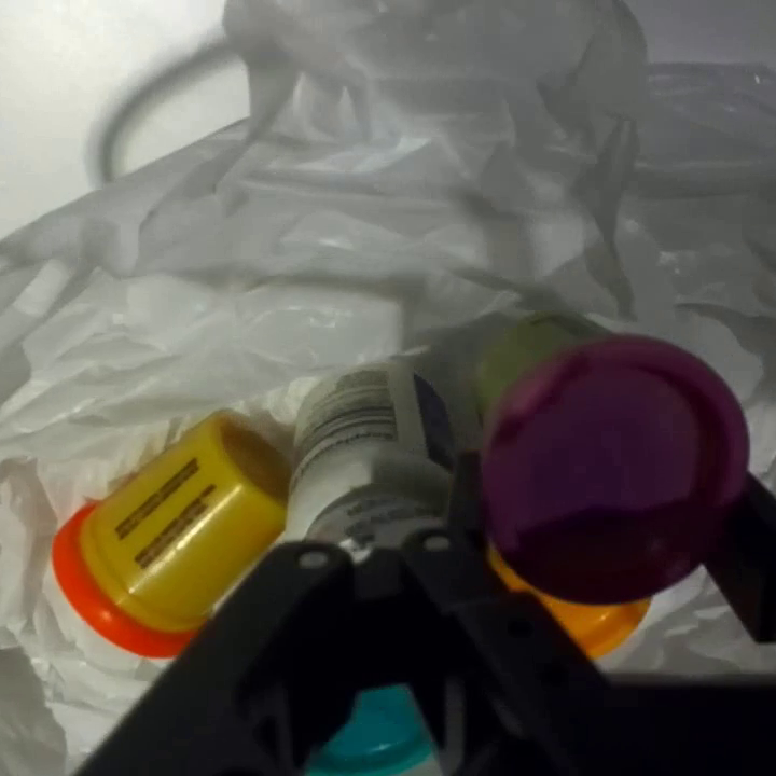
how wide the purple lid is in centimetres? Number only. Answer: 5.0
Calculate the distance from the purple lid located at (x=615, y=470) to the yellow tub located at (x=185, y=529). I need it in centimetres. Number only. Answer: 12.1
Please identify which of the purple lid and the yellow tub is nearest the camera. Answer: purple lid
